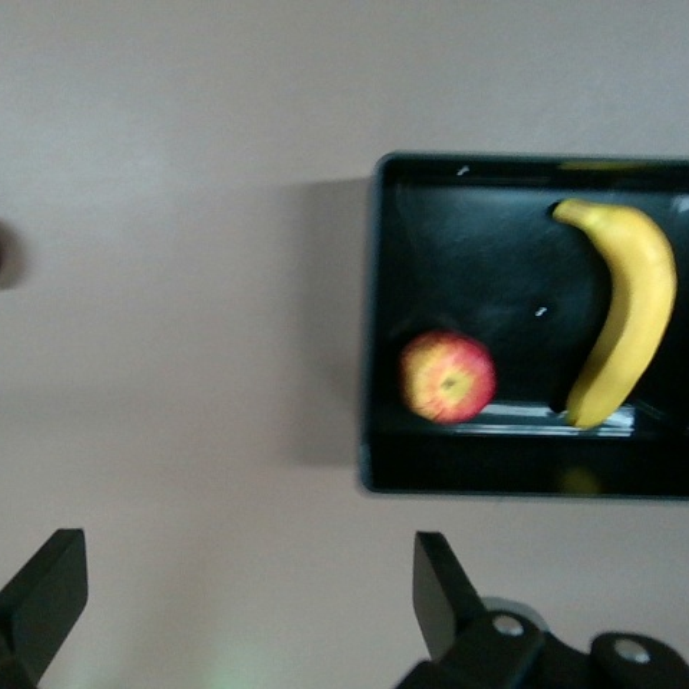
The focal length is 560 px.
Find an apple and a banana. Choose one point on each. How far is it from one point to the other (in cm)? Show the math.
Apple: pixel (447, 366), depth ≈ 42.2 cm
Banana: pixel (635, 250), depth ≈ 40.9 cm
Difference in the image plane ≈ 16.1 cm
Depth difference = 42.2 - 40.9 = 1.3 cm
Distance = √(difference in the image plane² + depth difference²) = √(16.1² + 1.3²) = 16.2 cm
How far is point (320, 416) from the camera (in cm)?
50.4
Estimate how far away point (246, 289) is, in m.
0.476
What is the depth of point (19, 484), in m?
0.533
